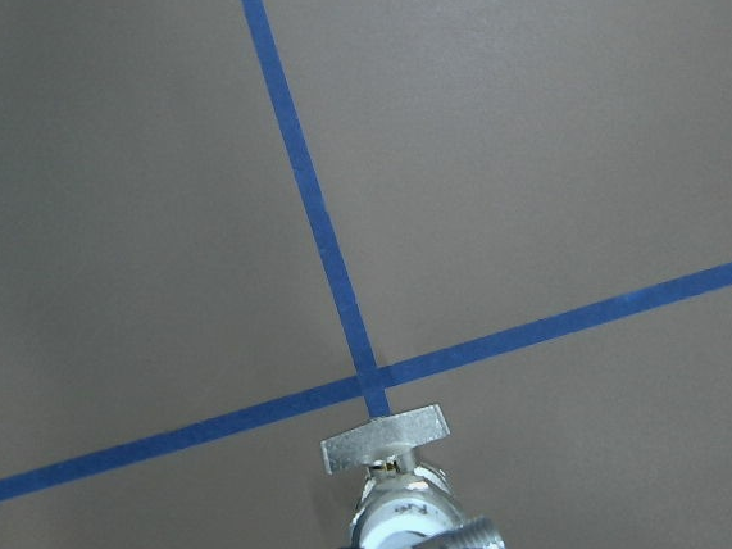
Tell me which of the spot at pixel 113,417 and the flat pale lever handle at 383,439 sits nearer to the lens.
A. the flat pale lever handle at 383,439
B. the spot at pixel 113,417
A. the flat pale lever handle at 383,439
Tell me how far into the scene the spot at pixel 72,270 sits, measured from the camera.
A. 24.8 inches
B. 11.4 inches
B. 11.4 inches
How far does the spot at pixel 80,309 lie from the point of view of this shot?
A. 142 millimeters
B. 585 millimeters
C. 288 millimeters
C. 288 millimeters
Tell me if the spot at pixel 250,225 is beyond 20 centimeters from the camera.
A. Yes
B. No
A. Yes
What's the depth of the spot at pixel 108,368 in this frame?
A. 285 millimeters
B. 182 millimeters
A. 285 millimeters
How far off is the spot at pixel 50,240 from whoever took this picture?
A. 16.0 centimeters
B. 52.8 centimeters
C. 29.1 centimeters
C. 29.1 centimeters
